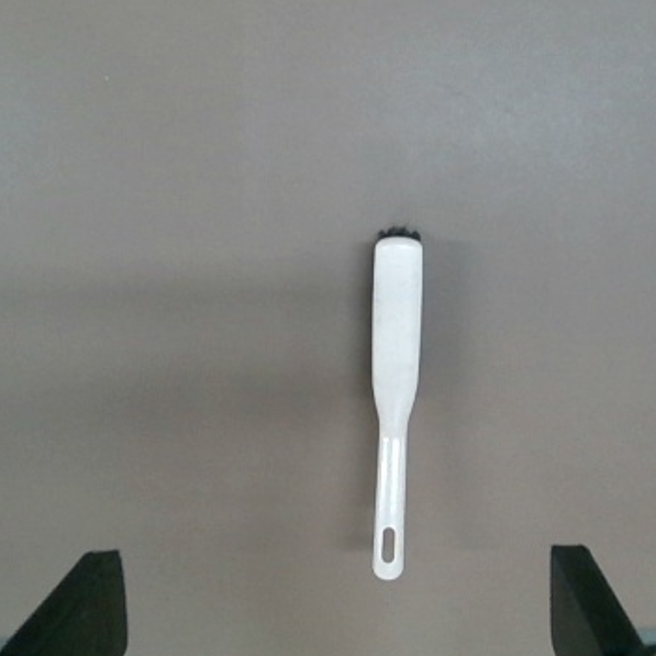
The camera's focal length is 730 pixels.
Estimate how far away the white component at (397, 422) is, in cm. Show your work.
Real size ≈ 29.2 cm
Edges: (397, 236), (397, 576)
Apparent size = 576 - 236 = 340 px
Distance = focal length * real size / apparent size = 730 * 29.2 / 340 = 62.7 cm
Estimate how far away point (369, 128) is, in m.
0.605
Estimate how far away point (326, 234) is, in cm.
62.3
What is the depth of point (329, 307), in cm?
63.5
